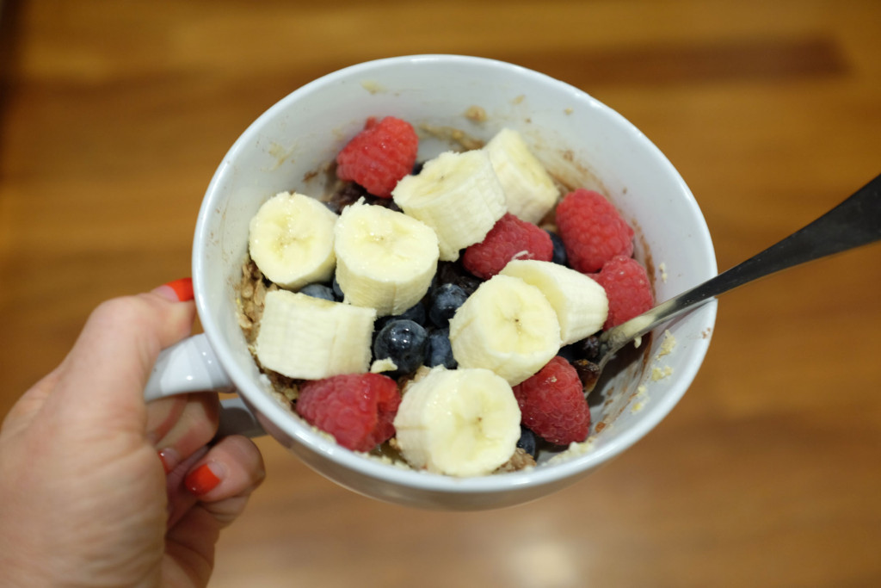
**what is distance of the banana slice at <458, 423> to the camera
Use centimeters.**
Somewhere near 17.8 cm.

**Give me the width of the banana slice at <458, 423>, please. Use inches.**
Something like 1.2 in.

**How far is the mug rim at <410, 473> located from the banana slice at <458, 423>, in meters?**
Roughly 0.022 m.

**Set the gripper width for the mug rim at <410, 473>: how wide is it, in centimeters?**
About 11.2 cm.

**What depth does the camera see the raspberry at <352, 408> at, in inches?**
Roughly 6.9 in.

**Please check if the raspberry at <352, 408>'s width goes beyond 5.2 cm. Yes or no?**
no

